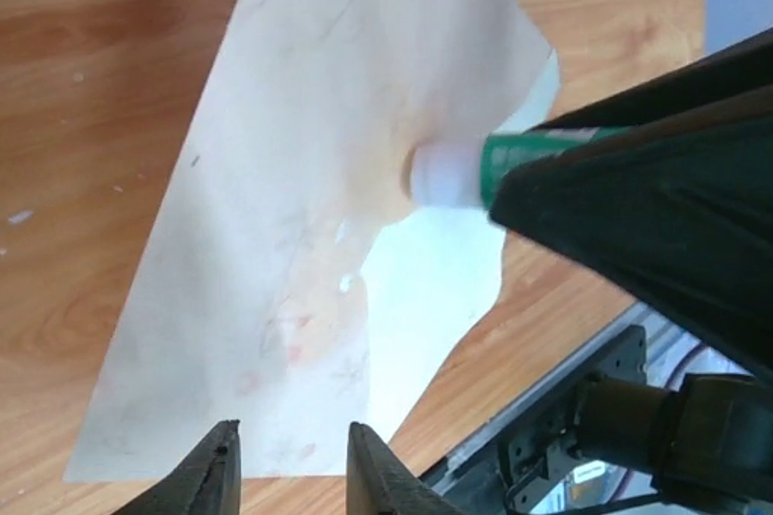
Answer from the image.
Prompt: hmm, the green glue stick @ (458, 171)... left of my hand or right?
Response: right

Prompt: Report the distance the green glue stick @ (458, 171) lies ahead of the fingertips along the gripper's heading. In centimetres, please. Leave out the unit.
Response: 5.6

